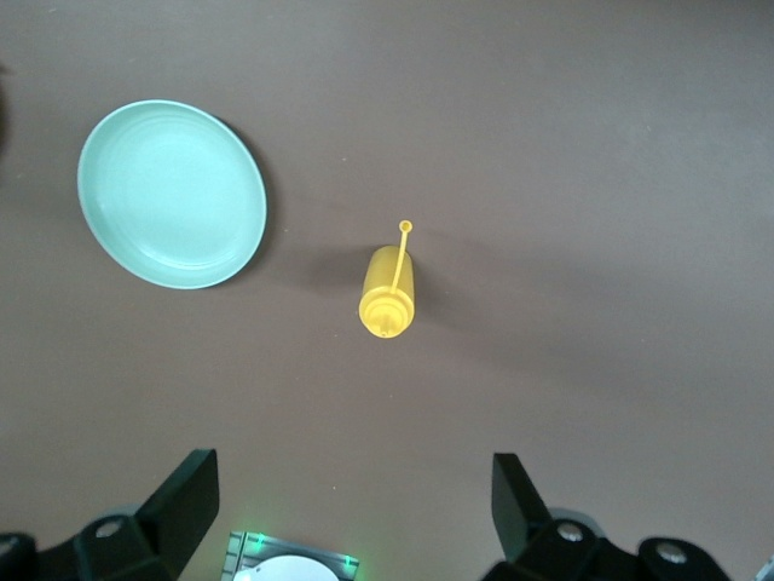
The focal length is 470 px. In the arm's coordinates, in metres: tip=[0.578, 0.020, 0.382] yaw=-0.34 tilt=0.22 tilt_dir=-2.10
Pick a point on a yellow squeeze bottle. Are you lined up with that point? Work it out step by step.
Yellow squeeze bottle: pixel (388, 287)
Spot straight below the gripper: (390, 234)
Gap right in the image ≈ 0.003 m
Gap up in the image ≈ -0.017 m
Image right, in the arm's axes = (cos(yaw), sin(yaw)) = (cos(-0.34), sin(-0.34)) = (0.943, -0.333)
Image up, in the arm's axes = (-sin(yaw), cos(yaw)) = (0.333, 0.943)
Move = gap right × image right + gap up × image up = 0.003 × (0.943, -0.333) + (-0.017) × (0.333, 0.943) = (-0.003, -0.017) m
Goal = tip + move = (0.578, 0.020) + (-0.003, -0.017) = (0.575, 0.003) m
Length of the move = √((-0.003)² + (-0.017)²) = 0.017 m
Lined up (within 0.02 m)? 0.017 < 0.02, so yes
